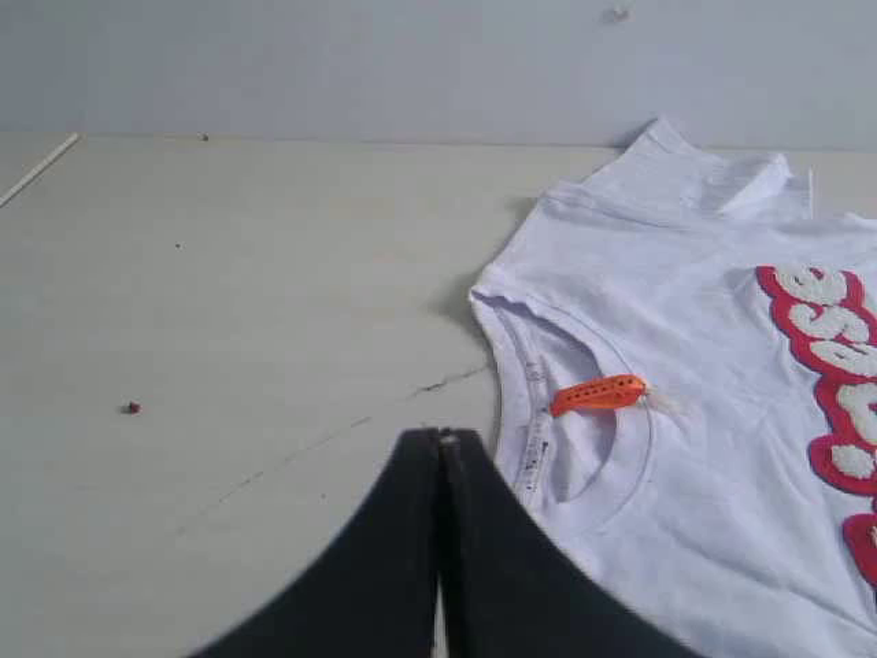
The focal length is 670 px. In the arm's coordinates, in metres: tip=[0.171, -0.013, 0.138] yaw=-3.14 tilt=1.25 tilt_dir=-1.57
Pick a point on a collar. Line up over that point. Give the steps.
Collar: at (510, 410)
Spot straight below the gripper: below the picture
Gap right in the picture ≈ 0.041 m
Gap up in the picture ≈ 0.173 m
Picture right, in the arm's axes = (cos(yaw), sin(yaw)) = (cos(-3.14), sin(-3.14)) = (-1.000, -0.002)
Picture up, in the arm's axes = (-sin(yaw), cos(yaw)) = (0.002, -1.000)
Move = gap right × picture right + gap up × picture up = 0.041 × (-1.000, -0.002) + 0.173 × (0.002, -1.000) = (-0.041, -0.173) m
New position = tip + move = (0.171, -0.013) + (-0.041, -0.173) = (0.130, -0.186) m
Length of the move = √((-0.041)² + (-0.173)²) = 0.178 m
Already lined up (within 0.02 m)? 0.178 ≥ 0.02, so no
